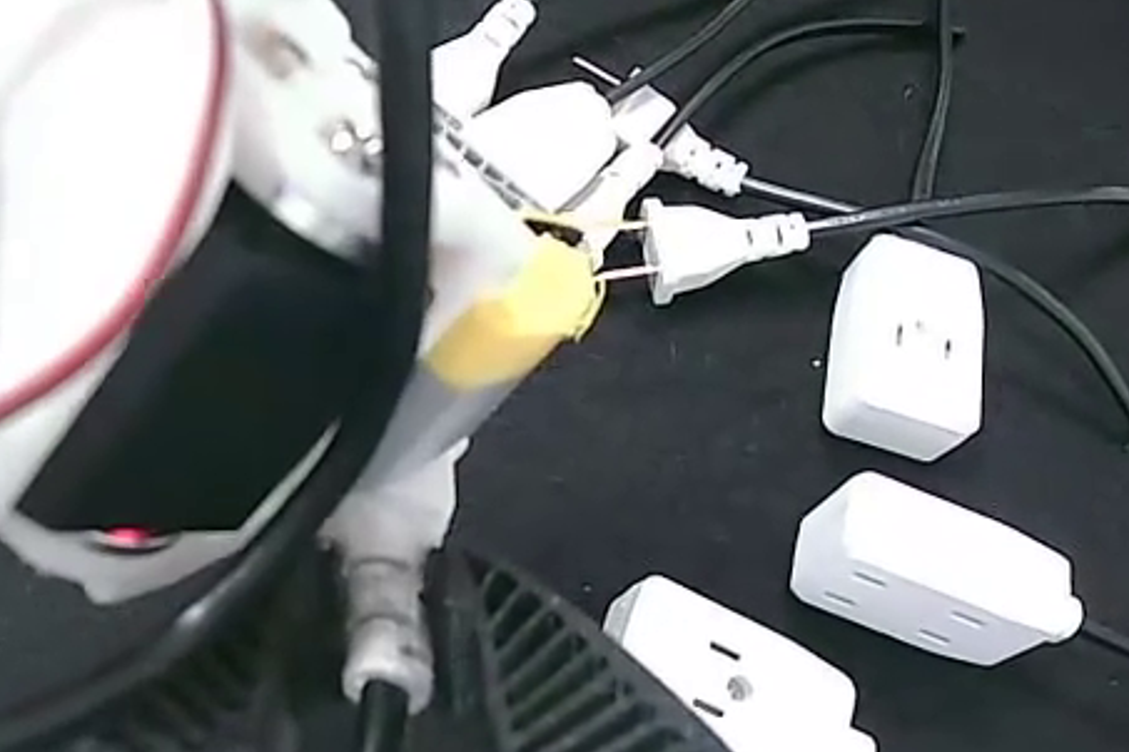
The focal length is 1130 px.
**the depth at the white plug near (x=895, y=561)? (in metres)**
0.224 m.

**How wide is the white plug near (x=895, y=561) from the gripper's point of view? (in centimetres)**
3.1 cm.

